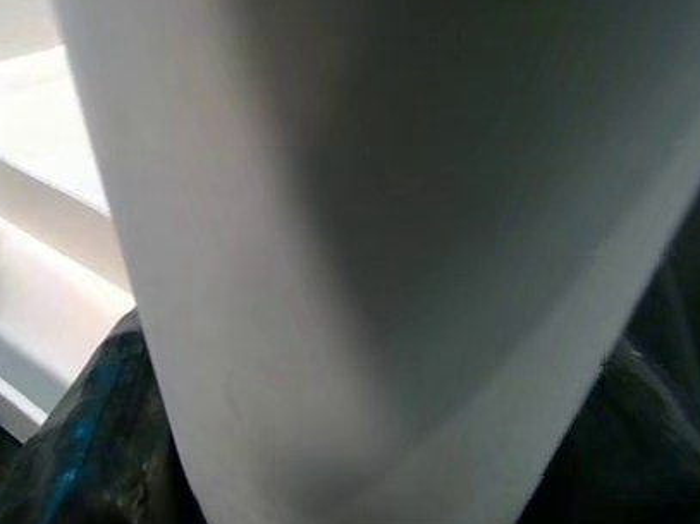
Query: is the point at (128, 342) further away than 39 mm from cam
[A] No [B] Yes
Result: [B]
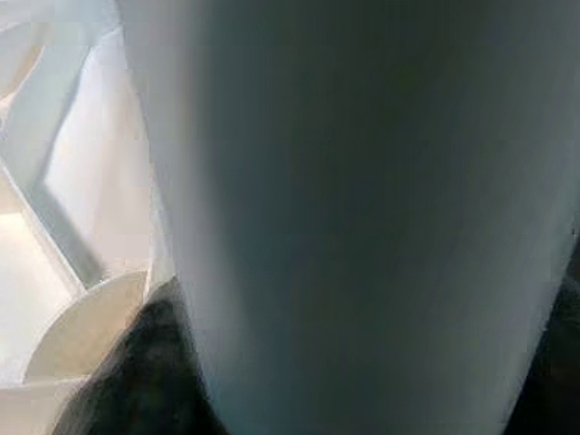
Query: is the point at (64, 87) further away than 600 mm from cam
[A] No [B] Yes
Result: [A]
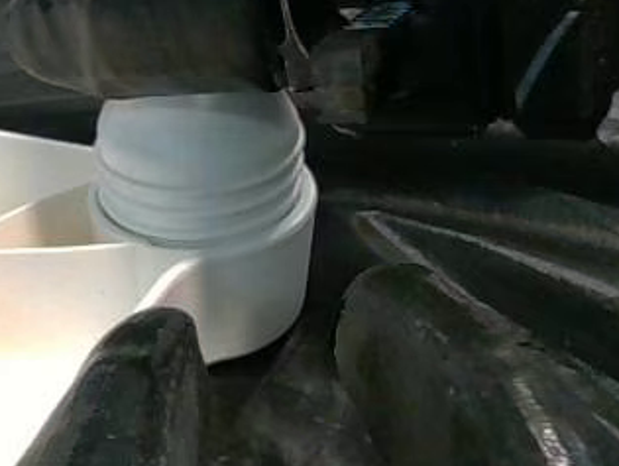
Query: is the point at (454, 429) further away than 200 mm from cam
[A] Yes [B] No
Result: [B]
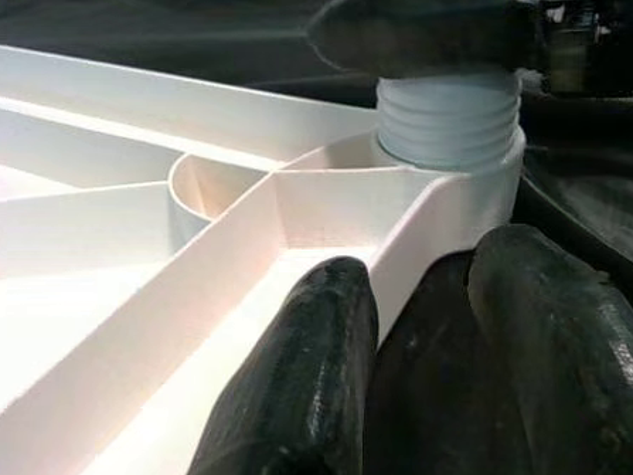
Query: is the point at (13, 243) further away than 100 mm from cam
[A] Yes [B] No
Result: [A]
